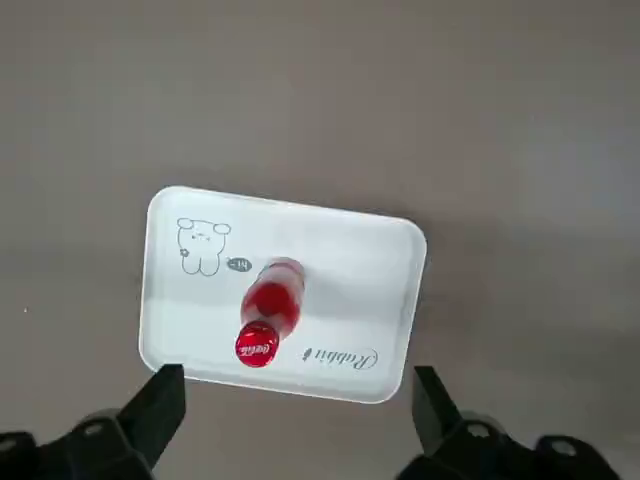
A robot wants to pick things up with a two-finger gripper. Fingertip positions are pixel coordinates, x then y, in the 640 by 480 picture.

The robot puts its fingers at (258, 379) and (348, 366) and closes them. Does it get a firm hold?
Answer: No

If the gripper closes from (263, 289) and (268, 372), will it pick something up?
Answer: Yes

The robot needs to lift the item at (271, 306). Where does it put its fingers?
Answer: [[233, 313], [296, 337]]

